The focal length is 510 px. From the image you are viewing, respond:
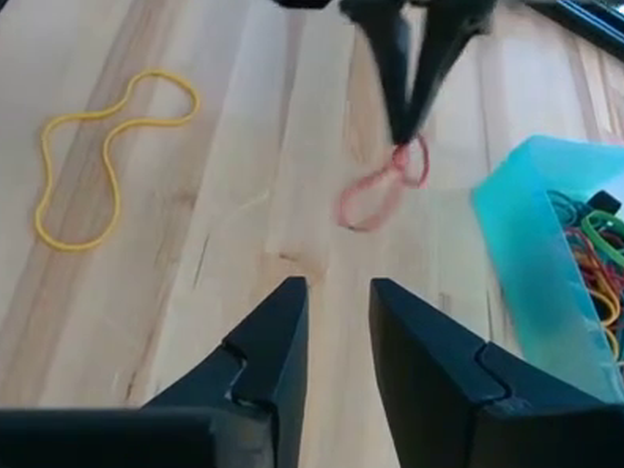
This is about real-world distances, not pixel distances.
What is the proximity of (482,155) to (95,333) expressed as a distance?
0.34 m

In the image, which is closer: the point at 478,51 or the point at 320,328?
the point at 320,328

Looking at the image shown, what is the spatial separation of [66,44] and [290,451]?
0.31 meters

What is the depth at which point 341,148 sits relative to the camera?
0.37 m

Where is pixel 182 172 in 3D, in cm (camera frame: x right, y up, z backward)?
(-7.8, 3.7, -30.5)

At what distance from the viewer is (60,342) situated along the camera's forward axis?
0.24 metres

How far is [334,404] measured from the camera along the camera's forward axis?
0.29 metres

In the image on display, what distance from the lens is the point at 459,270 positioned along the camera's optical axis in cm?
37.6

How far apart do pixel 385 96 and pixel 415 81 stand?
0.02 meters

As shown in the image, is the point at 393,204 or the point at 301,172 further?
the point at 393,204

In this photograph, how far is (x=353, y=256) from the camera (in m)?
0.34

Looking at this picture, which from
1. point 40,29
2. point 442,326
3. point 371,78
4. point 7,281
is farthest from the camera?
point 371,78

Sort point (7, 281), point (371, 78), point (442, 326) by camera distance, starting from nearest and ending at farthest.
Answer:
1. point (442, 326)
2. point (7, 281)
3. point (371, 78)

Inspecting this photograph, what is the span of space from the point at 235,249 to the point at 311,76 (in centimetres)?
16.3

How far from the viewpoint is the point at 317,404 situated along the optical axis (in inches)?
11.27

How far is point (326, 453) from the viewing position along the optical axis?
0.28 m

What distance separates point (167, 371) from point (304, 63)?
9.84 inches

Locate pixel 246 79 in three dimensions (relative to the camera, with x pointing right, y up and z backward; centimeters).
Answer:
(-4.6, 10.9, -35.8)

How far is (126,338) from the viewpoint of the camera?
254 millimetres

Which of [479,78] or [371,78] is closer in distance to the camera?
[371,78]

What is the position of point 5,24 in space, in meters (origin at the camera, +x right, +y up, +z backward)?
(-0.179, 0.123, -0.291)

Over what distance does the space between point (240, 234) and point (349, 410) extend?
11.9 centimetres

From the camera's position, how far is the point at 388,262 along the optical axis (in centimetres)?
35.0
